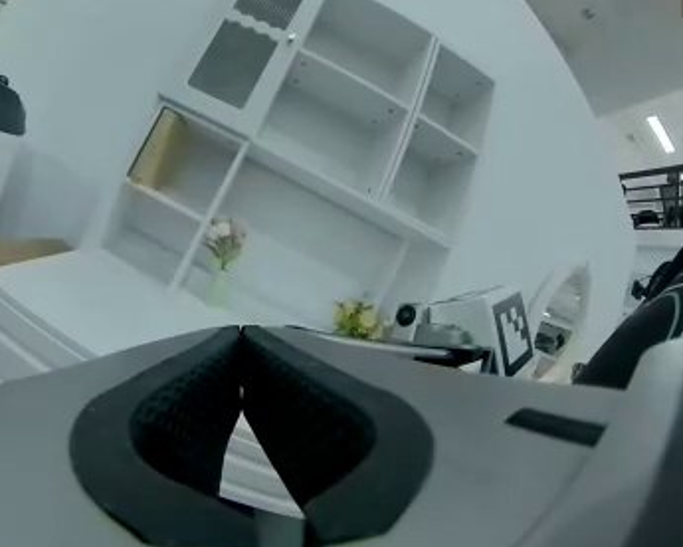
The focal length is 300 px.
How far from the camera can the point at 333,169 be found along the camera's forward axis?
1.10 metres

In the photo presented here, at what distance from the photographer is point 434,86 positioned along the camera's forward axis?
1148 millimetres

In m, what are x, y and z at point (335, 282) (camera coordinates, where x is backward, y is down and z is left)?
(-1.186, 0.034, 0.022)

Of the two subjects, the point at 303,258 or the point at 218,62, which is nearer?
the point at 218,62

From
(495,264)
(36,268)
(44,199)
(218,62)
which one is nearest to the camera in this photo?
(36,268)

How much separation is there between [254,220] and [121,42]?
0.94m

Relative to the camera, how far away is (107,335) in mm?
456

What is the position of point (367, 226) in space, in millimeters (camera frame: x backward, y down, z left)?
(-1192, -176, -102)

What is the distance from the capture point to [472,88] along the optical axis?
1.09 metres

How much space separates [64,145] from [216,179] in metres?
0.66

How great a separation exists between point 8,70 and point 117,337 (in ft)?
4.49

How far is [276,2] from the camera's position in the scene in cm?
68.2

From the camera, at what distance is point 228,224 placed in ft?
2.84

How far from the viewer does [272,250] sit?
3.533 feet

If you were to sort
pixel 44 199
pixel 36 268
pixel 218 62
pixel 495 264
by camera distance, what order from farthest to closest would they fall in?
pixel 495 264 > pixel 44 199 > pixel 218 62 > pixel 36 268

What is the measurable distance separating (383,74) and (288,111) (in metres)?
0.45

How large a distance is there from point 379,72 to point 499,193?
0.77 meters

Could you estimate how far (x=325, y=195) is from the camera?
1057 mm

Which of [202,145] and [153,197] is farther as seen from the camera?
[202,145]

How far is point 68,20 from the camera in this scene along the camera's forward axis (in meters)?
0.60

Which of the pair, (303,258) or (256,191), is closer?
(256,191)

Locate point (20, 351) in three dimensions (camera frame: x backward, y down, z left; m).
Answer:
(-0.351, 0.191, 0.533)

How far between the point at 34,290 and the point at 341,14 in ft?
4.33
